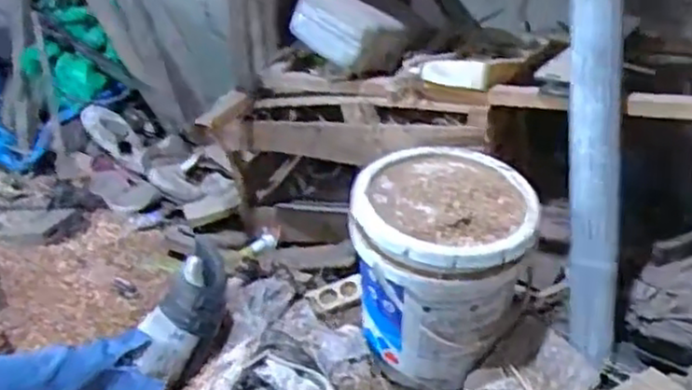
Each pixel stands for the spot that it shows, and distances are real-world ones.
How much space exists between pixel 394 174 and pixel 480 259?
0.240 metres

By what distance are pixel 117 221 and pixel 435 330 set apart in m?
0.857

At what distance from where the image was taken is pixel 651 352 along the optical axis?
1.190 meters

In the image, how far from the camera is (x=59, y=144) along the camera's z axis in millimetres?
1939

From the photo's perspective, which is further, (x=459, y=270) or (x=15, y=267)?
(x=15, y=267)

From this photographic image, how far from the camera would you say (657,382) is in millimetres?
1093

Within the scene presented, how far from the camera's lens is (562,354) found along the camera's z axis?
1168 millimetres

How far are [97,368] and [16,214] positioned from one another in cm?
72.2

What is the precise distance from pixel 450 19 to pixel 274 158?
21.63 inches

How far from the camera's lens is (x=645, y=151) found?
4.281 ft

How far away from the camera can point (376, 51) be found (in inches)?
49.85

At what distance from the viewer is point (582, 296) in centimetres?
113.1

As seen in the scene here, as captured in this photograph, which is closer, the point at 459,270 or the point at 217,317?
the point at 459,270

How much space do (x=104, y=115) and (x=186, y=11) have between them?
376 millimetres

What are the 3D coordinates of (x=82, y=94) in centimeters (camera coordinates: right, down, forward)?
(-74.8, -28.8, 200.6)

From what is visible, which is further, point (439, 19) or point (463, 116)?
point (439, 19)

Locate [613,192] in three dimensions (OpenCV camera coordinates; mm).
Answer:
(430, -4, 1089)

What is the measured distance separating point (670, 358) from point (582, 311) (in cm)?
19.1

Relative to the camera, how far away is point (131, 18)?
6.589 ft

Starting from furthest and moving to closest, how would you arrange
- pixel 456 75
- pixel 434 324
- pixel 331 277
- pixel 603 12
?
pixel 331 277 > pixel 456 75 > pixel 434 324 > pixel 603 12

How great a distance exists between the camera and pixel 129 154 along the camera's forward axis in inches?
72.18

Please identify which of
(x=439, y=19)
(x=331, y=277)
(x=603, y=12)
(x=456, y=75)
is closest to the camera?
(x=603, y=12)

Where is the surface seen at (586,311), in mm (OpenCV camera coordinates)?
(399, 192, 1134)
